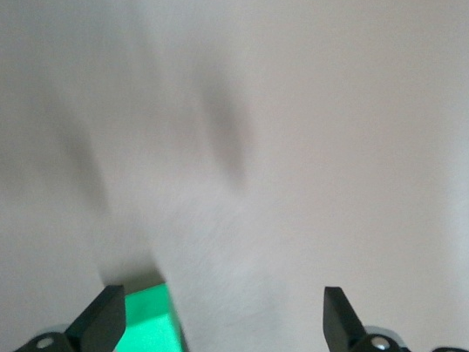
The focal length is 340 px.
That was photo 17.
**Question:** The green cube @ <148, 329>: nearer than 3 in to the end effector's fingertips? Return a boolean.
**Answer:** true

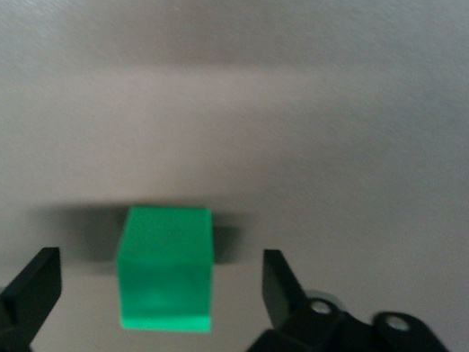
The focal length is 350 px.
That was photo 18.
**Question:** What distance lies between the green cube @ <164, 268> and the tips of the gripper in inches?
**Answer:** approx. 1.8 in

